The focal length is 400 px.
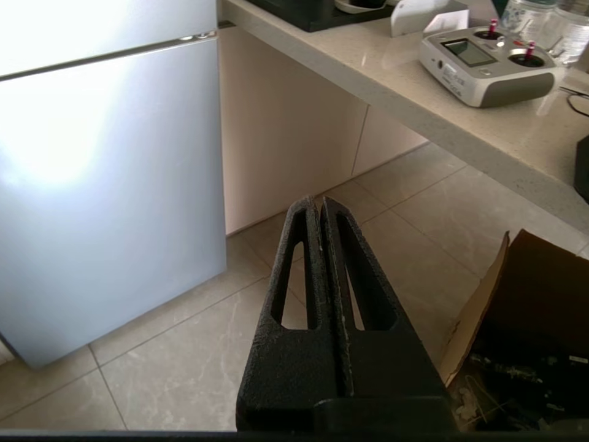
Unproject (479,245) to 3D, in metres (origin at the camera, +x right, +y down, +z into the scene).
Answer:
(0.689, 0.093, 1.481)

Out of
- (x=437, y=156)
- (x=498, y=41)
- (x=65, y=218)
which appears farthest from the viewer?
(x=437, y=156)

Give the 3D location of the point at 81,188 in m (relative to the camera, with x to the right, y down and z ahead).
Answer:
(-0.436, -0.067, 0.793)

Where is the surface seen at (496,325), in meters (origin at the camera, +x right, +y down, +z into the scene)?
(0.573, 0.296, 1.124)

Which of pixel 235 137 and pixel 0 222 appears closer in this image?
pixel 0 222

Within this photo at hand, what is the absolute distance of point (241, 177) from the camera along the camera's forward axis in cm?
119.3

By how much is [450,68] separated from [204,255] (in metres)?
0.848

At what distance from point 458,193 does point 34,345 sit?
1588 millimetres

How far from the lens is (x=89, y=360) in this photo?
1063 mm

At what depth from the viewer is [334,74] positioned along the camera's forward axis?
637 millimetres

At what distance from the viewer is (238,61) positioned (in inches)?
36.94

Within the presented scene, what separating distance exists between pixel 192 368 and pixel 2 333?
1.504 feet

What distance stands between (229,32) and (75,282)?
68.2 centimetres

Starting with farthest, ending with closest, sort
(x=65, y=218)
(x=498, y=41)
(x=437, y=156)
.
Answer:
(x=437, y=156), (x=65, y=218), (x=498, y=41)

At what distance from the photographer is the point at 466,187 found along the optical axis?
5.657 ft

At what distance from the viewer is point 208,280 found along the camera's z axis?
4.176 feet

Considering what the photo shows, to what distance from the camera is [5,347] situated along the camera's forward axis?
993 millimetres

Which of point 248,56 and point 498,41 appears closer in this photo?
point 498,41

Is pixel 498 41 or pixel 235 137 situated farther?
pixel 235 137

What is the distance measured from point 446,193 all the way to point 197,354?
119.8 centimetres

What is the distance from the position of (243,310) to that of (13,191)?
0.701 m

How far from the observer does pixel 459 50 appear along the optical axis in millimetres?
569

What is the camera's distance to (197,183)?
3.243ft
